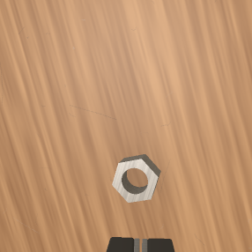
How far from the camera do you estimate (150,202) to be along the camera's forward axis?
8.35 inches

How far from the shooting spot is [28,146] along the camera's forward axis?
0.745 ft

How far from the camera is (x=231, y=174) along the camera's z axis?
0.197 meters

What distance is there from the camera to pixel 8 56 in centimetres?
22.1

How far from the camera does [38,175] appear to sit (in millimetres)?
228

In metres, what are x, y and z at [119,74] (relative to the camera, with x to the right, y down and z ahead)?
(-0.004, -0.032, 0.205)

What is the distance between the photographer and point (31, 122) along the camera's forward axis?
0.224 meters

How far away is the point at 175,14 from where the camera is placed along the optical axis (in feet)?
0.630

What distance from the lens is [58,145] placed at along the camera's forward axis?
0.727ft

